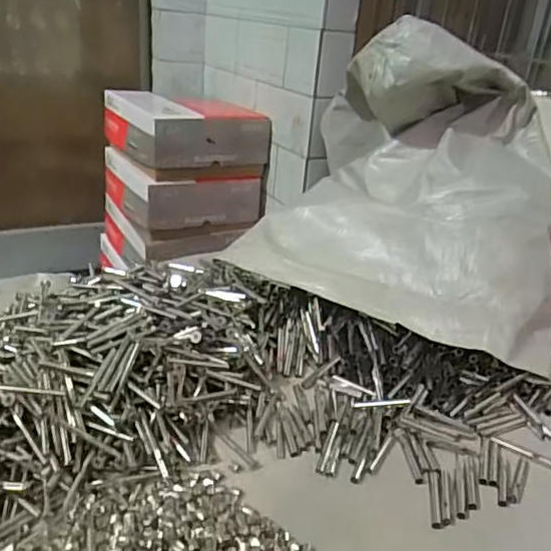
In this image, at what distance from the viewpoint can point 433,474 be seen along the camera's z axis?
0.566m

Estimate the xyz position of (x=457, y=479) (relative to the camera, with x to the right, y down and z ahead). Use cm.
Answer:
(18.5, 20.7, 56.2)

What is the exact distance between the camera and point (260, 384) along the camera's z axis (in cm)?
67.6

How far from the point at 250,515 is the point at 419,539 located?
0.504 ft

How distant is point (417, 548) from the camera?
1.609 feet

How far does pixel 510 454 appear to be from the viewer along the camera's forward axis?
602 mm

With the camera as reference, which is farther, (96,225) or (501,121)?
(96,225)

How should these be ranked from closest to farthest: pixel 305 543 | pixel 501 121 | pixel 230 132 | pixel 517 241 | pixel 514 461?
pixel 305 543, pixel 514 461, pixel 517 241, pixel 501 121, pixel 230 132

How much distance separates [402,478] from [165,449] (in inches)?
9.50

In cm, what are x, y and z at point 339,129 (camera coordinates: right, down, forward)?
(12.7, -29.0, 110.5)

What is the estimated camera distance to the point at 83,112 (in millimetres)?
1602

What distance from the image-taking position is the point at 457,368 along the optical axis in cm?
71.6

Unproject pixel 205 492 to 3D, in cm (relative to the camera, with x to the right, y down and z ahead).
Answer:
(-6.7, 20.9, 53.6)

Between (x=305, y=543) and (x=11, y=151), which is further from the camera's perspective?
(x=11, y=151)

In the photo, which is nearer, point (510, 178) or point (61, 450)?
point (61, 450)

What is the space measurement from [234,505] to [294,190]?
2.819ft

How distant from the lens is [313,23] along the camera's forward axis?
1129mm

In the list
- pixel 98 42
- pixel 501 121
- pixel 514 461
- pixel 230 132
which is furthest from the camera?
pixel 98 42

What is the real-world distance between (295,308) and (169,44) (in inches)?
43.23

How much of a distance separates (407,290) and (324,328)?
0.125 meters

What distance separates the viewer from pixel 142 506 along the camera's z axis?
1.673 ft

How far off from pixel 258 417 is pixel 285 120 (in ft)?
2.712

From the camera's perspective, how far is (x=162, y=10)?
1521mm
